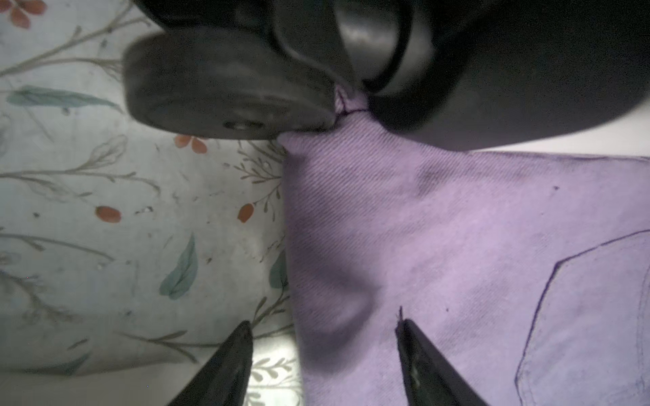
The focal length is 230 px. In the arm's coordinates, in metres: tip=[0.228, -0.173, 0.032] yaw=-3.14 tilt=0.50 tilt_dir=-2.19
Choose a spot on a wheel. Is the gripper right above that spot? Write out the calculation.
Wheel: pixel (211, 83)
Spot straight below the gripper: (322, 332)
Gap right in the picture ≈ -0.035 m
Gap up in the picture ≈ 0.076 m
Picture right, in the arm's axes = (cos(yaw), sin(yaw)) = (cos(-3.14), sin(-3.14)) = (-1.000, -0.002)
Picture up, in the arm's axes = (-sin(yaw), cos(yaw)) = (0.002, -1.000)
Move = gap right × picture right + gap up × picture up = -0.035 × (-1.000, -0.002) + 0.076 × (0.002, -1.000) = (0.035, -0.076) m
Goal = tip + move = (0.228, -0.173) + (0.035, -0.076) = (0.263, -0.249) m
Distance to move = √(0.035² + (-0.076)²) = 0.084 m
Lined up (within 0.02 m)? 0.084 ≥ 0.02, so no
